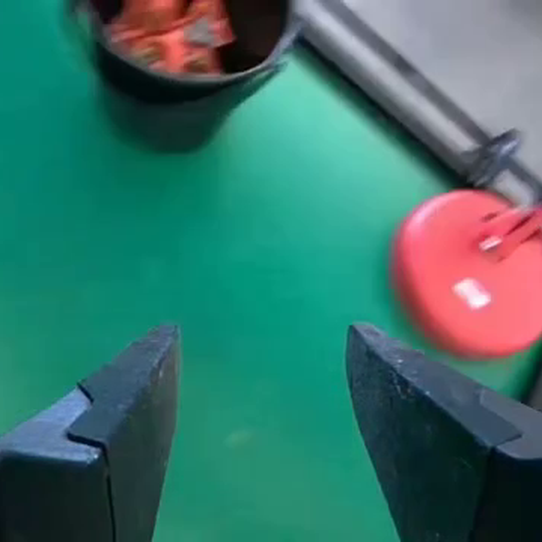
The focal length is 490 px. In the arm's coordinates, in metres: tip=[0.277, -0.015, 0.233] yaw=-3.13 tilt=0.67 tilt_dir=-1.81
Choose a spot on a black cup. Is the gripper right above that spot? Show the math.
Black cup: at (169, 107)
Going straight down, the gripper lands at: (175, 392)
Error right in the image ~ -0.017 m
Error up in the image ~ 0.174 m
Image right, in the arm's axes = (cos(yaw), sin(yaw)) = (cos(-3.13), sin(-3.13)) = (-1.000, -0.012)
Image up, in the arm's axes = (-sin(yaw), cos(yaw)) = (0.012, -1.000)
Move = error right * image right + error up * image up = -0.017 * (-1.000, -0.012) + 0.174 * (0.012, -1.000) = (0.019, -0.174) m
Target = tip + move = (0.277, -0.015) + (0.019, -0.174) = (0.296, -0.189) m
Length of the move = sqrt(0.019**2 + (-0.174)**2) = 0.175 m
Lined up (within 0.02 m)? 0.175 >= 0.02, so no
